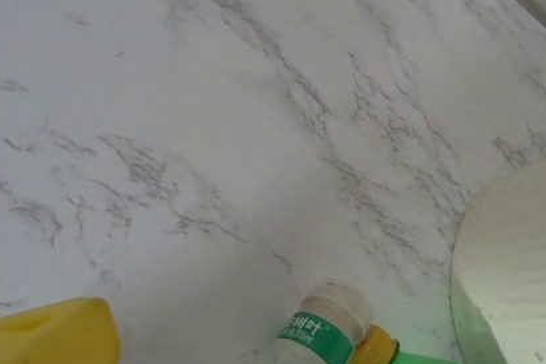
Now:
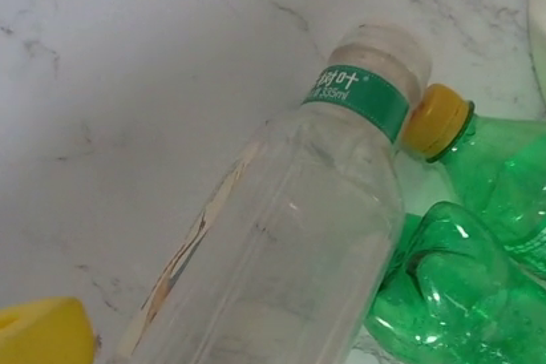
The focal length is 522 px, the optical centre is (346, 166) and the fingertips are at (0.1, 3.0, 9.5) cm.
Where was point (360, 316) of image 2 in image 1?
out of view
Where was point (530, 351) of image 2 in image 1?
out of view
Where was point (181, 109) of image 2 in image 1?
[194, 326]
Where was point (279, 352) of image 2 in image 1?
out of view
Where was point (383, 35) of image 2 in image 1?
[342, 294]
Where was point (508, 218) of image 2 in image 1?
out of view
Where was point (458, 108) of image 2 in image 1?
[388, 347]
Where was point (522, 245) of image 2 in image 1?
out of view
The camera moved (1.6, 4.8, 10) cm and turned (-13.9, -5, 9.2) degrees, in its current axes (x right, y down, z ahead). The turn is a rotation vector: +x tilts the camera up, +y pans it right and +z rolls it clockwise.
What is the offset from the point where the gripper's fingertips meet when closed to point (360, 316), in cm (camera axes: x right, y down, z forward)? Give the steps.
In image 1: out of view, so can't triangulate
Depth by eye ≈ 17.2 cm
Right of the camera = (x − centre x) × depth ÷ focal length = (360 − 346) × 17.2 ÷ 522 = 0.5 cm
Down from the camera = (y − centre y) × depth ÷ focal length = (316 − 166) × 17.2 ÷ 522 = 4.9 cm
Offset = (right, down, depth) − fingertips = (0.5, 4.9, 17.2) − (0.1, 3.0, 9.5) = (0.4, 1.9, 7.7) cm
Would the fingertips close on that exact spot? no
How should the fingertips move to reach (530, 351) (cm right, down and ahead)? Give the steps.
In image 1: out of view, so can't triangulate
Depth by eye ≈ 19.0 cm
Right of the camera = (x − centre x) × depth ÷ focal length = (530 − 346) × 19.0 ÷ 522 = 6.7 cm
Down from the camera = (y − centre y) × depth ÷ focal length = (351 − 166) × 19.0 ÷ 522 = 6.7 cm
Offset = (right, down, depth) − fingertips = (6.7, 6.7, 19.0) − (0.1, 3.0, 9.5) = (6.6, 3.7, 9.5) cm
Would the fingertips close on that exact spot? no
